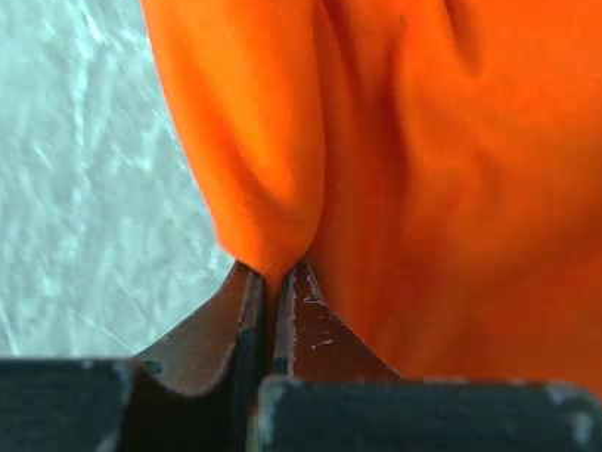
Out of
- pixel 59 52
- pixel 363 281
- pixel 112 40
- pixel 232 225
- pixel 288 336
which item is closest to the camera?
pixel 288 336

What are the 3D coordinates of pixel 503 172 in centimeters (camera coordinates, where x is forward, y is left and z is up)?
(14.1, -5.0, 1.3)

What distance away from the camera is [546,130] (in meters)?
0.14

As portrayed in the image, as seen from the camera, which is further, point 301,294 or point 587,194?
point 587,194

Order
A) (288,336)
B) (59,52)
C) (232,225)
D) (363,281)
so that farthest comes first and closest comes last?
(59,52) → (363,281) → (232,225) → (288,336)

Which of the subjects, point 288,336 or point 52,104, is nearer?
point 288,336

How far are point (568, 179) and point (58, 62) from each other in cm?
32.4

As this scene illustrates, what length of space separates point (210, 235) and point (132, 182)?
0.07m

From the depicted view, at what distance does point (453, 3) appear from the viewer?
14.5cm

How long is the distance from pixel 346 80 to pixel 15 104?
13.03 inches

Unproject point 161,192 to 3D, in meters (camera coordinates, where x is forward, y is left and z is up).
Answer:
(0.307, 0.074, 0.018)

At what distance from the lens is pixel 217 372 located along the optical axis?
0.07 m

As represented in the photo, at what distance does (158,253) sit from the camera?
1.024 feet

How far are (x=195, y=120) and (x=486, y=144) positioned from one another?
71 mm

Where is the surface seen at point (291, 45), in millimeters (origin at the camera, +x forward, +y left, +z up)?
(125, 2, 40)

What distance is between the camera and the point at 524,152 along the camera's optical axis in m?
0.14

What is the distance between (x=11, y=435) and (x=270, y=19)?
0.354 feet

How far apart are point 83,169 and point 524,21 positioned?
0.28 m

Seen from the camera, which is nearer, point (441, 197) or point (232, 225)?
point (232, 225)

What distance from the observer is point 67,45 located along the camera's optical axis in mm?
352

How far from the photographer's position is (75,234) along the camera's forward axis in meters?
0.36

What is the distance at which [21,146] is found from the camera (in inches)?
15.52

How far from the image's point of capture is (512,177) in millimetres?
140
